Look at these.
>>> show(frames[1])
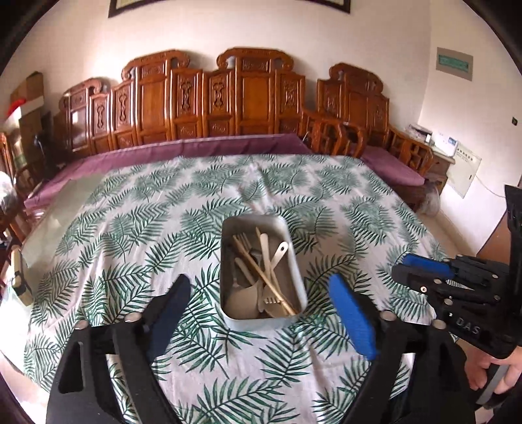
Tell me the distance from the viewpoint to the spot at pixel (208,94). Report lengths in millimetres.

1080

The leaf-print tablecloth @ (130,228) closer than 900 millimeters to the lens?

Yes

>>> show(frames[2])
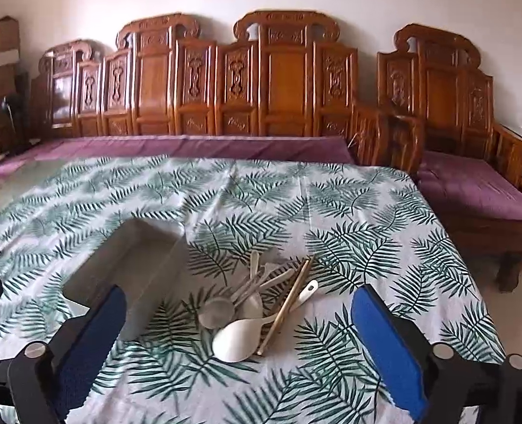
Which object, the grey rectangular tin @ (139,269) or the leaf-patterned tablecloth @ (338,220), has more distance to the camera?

leaf-patterned tablecloth

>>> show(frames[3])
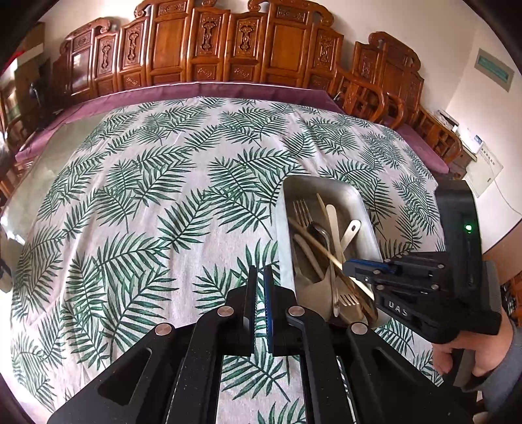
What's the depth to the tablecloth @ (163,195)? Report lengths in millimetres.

281

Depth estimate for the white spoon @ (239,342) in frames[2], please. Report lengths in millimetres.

316

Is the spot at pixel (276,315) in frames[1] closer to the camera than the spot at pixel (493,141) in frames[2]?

Yes

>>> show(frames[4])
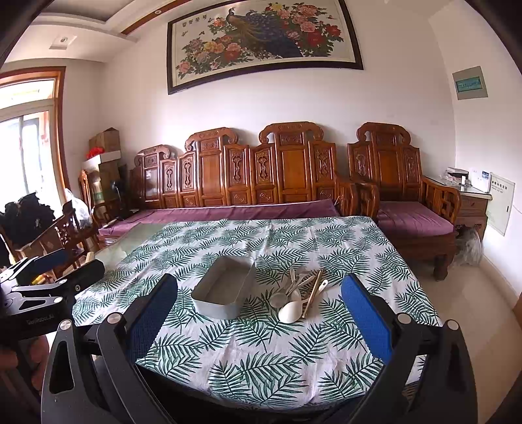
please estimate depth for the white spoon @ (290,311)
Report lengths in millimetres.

409

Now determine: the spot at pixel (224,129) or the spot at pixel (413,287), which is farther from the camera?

spot at pixel (224,129)

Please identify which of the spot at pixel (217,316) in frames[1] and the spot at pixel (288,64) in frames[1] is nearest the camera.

spot at pixel (217,316) in frames[1]

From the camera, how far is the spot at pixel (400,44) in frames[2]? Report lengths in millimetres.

1182

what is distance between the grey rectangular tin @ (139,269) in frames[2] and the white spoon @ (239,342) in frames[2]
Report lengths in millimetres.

218

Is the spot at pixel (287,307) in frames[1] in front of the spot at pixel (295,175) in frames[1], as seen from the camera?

Yes

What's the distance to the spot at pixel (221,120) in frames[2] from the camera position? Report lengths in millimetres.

1428

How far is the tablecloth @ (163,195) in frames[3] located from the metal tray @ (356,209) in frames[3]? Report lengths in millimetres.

291

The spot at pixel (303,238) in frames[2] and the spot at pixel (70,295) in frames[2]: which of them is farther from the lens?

spot at pixel (303,238) in frames[2]

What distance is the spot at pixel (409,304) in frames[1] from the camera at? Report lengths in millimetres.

293

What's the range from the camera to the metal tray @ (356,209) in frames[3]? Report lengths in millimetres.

272

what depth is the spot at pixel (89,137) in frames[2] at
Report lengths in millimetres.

1539

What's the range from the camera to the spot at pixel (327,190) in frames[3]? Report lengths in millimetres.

287

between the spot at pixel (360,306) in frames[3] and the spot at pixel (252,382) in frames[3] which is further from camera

spot at pixel (360,306) in frames[3]

